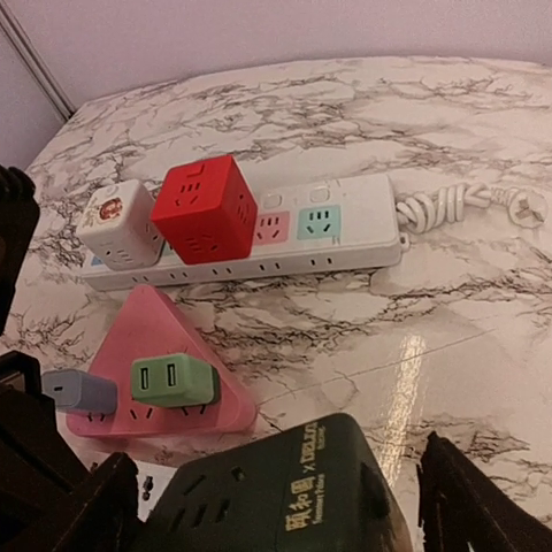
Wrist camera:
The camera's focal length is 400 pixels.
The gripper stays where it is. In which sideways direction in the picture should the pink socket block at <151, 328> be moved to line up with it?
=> right
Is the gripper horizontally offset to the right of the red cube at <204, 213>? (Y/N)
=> Y
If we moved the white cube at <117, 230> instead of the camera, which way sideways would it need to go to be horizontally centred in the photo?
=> right
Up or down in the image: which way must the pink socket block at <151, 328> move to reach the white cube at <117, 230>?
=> up
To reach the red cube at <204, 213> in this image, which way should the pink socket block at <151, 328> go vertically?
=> up
